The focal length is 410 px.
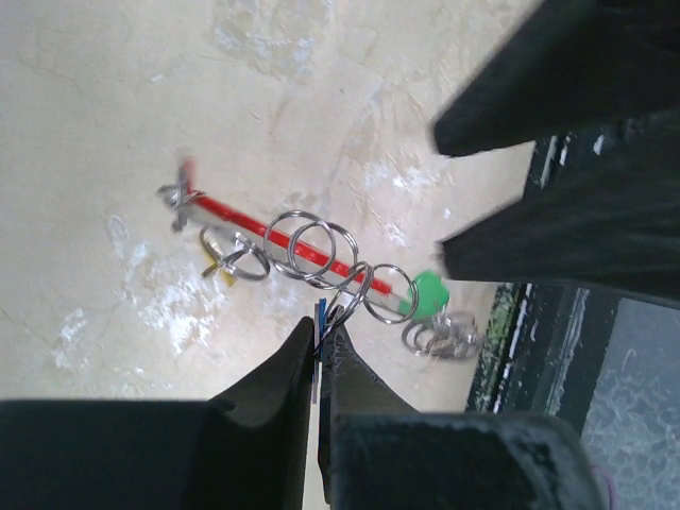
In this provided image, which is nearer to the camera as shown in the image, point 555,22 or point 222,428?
point 222,428

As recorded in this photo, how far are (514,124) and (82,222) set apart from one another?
0.30 metres

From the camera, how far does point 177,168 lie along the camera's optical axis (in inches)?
12.21

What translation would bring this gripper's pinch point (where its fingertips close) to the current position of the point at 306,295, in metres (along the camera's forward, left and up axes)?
(0.198, 0.024, -0.006)

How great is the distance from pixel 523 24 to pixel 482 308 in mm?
332

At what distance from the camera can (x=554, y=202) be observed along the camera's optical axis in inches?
2.82

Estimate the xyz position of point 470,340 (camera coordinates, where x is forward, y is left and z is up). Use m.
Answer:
(0.393, -0.119, -0.078)

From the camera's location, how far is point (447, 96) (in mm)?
357

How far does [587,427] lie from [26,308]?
1.722 feet

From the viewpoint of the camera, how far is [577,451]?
1.29 inches

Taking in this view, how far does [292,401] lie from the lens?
3.07 inches

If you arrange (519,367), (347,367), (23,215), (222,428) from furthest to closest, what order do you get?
(519,367) → (23,215) → (347,367) → (222,428)

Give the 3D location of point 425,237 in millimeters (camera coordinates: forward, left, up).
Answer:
(368, -71, 19)

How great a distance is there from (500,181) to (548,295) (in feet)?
0.41

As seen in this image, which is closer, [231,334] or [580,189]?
[580,189]

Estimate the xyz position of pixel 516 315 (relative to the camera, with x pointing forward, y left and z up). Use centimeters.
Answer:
(40.3, -16.8, -5.5)

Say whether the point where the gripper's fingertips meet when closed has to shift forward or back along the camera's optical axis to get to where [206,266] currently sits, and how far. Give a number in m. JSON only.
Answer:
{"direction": "forward", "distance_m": 0.175}

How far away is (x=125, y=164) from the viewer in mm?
301

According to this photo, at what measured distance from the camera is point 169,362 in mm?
325

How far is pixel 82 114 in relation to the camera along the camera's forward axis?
29.0 centimetres

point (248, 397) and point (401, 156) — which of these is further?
point (401, 156)

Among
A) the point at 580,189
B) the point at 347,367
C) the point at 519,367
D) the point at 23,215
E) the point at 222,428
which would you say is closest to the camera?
the point at 222,428

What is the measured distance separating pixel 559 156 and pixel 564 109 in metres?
0.33

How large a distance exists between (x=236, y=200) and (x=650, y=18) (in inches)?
11.12

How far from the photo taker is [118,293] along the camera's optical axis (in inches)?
12.20

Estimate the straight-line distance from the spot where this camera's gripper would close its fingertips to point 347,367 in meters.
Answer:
0.05

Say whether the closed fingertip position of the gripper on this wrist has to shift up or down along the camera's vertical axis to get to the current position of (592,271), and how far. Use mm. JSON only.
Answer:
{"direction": "up", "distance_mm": 22}
